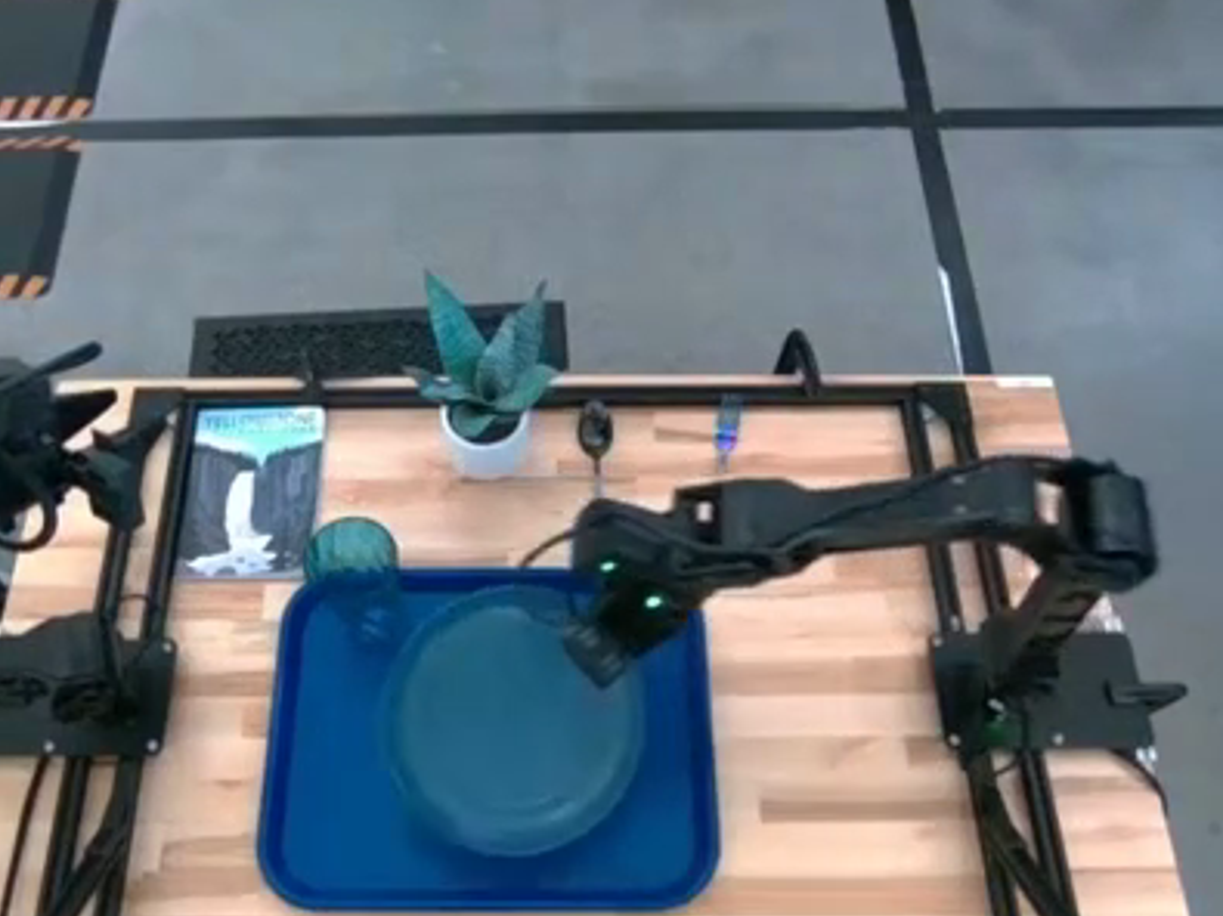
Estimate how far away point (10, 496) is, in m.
0.683
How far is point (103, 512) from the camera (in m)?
0.699
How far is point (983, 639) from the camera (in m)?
0.934
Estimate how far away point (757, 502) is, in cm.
73.8
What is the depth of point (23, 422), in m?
0.670
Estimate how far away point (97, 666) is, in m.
0.902
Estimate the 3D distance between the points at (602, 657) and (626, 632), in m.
0.042
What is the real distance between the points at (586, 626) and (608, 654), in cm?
3.0
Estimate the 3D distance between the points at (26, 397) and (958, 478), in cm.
64.0
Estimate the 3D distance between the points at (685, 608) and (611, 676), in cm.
8.5
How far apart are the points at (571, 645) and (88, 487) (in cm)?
39.3
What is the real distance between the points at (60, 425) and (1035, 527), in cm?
71.7
